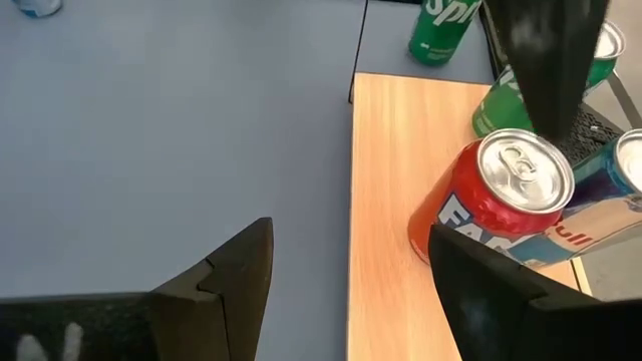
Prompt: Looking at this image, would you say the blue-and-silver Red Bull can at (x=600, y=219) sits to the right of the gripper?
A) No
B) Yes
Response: B) Yes

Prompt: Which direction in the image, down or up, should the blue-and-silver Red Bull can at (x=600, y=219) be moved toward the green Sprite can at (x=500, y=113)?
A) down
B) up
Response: B) up

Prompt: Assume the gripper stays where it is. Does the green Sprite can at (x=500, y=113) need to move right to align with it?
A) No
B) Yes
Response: A) No

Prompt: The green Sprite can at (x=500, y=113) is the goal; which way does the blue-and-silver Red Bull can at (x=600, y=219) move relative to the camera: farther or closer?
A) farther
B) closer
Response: A) farther

